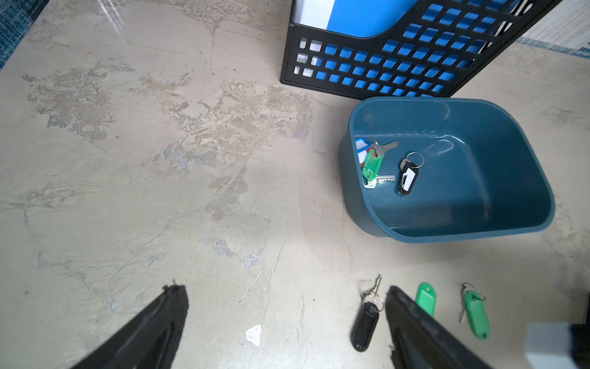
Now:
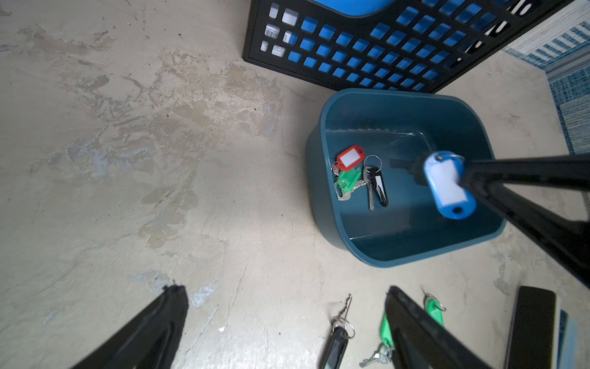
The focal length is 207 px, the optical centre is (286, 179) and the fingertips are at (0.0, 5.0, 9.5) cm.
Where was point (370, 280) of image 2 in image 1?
[398, 263]
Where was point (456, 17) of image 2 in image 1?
[457, 25]
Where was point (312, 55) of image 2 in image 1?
[335, 72]
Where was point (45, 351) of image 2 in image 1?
[147, 285]
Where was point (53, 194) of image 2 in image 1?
[154, 180]
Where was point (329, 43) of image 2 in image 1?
[349, 61]
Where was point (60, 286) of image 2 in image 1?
[156, 242]
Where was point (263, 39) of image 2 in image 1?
[295, 65]
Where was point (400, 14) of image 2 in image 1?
[406, 30]
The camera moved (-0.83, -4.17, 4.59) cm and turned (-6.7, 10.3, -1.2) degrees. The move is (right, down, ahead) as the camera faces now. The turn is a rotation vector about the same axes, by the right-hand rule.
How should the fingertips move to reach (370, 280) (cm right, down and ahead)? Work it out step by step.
In image 1: (398, 263)
Lens distortion: small
Corrected for the turn = (398, 263) rotated by (6.7, -10.3, 1.2) degrees = (349, 233)
Parallax in y = 233 − 280 = -47 px
Pixels from centre = 233 − 179 = 54 px
Depth = (focal length × move down − pixels from centre × move ahead) / parallax = (207 × (-4.17) − 54 × 4.59) / (-47) = (-863.19 − 247.86) / (-47) = -1111.05 / (-47) = 23.6 cm
Right of the camera ≈ 9.6 cm
Down from the camera ≈ 10.9 cm
From the fingertips = (right, down, depth) − fingertips = (9.6, 10.9, 23.6) − (0.0, 5.0, 9.5) = (9.6, 5.9, 14.1) cm
Would the fingertips close on that exact spot? no
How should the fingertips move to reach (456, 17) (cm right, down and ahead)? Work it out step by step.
In image 1: (457, 25)
Lens distortion: small
Corrected for the turn = (457, 25) rotated by (6.7, -10.3, 1.2) degrees = (417, 10)
Parallax in x = 417 − 456 = -39 px
Pixels from centre = 417 − 286 = 131 px
Depth = (focal length × move right − pixels from centre × move ahead) / parallax = (207 × (-0.83) − 131 × 4.59) / (-39) = (-171.81 − 601.29) / (-39) = -773.1 / (-39) = 19.8 cm
Right of the camera ≈ 16.4 cm
Down from the camera ≈ -14.5 cm
From the fingertips = (right, down, depth) − fingertips = (16.4, -14.5, 19.8) − (0.0, 5.0, 9.5) = (16.4, -19.5, 10.3) cm
Would the fingertips close on that exact spot? no
